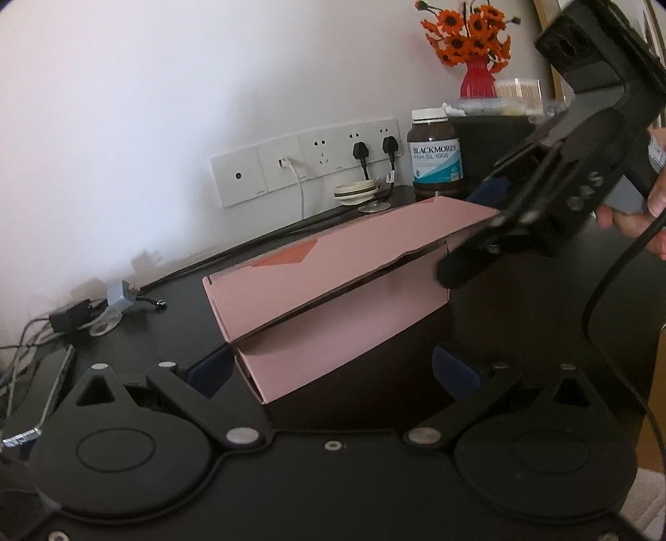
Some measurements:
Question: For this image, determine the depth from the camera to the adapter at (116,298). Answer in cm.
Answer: 33.8

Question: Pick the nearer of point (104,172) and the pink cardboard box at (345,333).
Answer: pink cardboard box at (345,333)

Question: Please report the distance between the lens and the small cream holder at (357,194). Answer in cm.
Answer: 56.0

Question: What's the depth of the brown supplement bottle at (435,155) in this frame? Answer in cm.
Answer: 49.5

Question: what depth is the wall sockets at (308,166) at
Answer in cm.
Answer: 56.6

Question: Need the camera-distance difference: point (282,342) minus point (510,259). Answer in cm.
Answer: -12.7

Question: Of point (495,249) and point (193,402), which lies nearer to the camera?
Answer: point (193,402)

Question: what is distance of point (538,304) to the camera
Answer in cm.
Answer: 22.8

